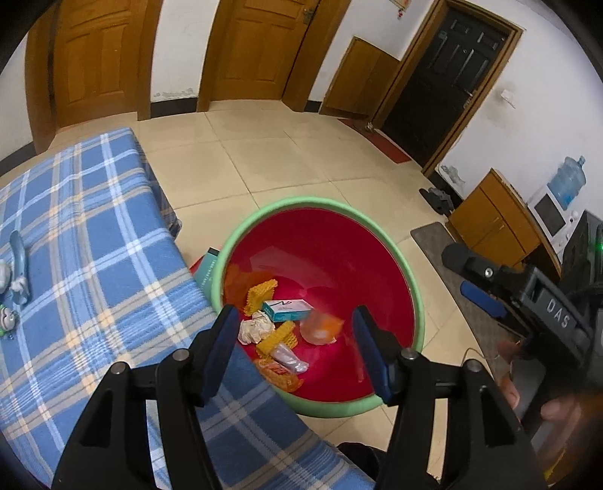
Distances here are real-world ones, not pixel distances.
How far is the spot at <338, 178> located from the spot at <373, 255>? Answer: About 1152 mm.
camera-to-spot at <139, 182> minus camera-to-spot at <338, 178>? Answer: About -1168 mm.
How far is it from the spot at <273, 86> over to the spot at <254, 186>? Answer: About 1383 mm.
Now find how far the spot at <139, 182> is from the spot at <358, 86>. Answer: About 2396 mm.
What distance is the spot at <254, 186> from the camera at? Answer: About 1084 mm.
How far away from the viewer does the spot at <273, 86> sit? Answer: About 1755 mm.
